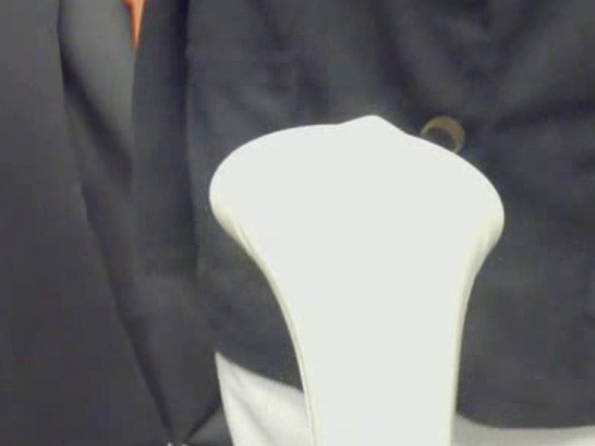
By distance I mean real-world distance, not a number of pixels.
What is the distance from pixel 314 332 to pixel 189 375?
3.933 feet

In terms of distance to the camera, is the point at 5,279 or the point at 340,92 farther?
the point at 5,279

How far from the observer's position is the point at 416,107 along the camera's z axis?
253 millimetres

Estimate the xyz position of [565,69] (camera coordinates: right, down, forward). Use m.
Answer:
(0.133, -0.097, 0.216)

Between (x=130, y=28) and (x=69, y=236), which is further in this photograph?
(x=69, y=236)

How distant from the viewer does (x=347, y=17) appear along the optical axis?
25.3 centimetres

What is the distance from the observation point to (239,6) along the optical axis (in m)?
0.27

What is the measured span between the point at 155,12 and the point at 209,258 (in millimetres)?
201

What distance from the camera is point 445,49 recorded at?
0.24m

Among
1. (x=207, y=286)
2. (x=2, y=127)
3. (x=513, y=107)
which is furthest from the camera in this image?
(x=2, y=127)

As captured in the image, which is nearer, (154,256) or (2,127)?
(154,256)

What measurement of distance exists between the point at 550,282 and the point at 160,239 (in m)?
0.27

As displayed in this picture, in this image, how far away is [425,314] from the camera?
0.12 meters

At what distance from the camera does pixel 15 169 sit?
2.655ft

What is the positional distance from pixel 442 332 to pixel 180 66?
0.890 feet

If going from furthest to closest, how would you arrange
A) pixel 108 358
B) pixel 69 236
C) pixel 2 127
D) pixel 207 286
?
pixel 108 358, pixel 69 236, pixel 2 127, pixel 207 286

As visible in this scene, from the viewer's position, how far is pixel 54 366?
3.170ft

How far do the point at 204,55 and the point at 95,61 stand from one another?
679 mm

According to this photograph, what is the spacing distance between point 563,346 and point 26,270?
3.115 ft

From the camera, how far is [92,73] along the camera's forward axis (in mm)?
842

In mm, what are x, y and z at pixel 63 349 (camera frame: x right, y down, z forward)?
(-540, 299, 977)

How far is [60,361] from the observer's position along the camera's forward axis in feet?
3.20

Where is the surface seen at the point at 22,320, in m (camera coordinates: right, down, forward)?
(-0.591, 0.207, 0.892)
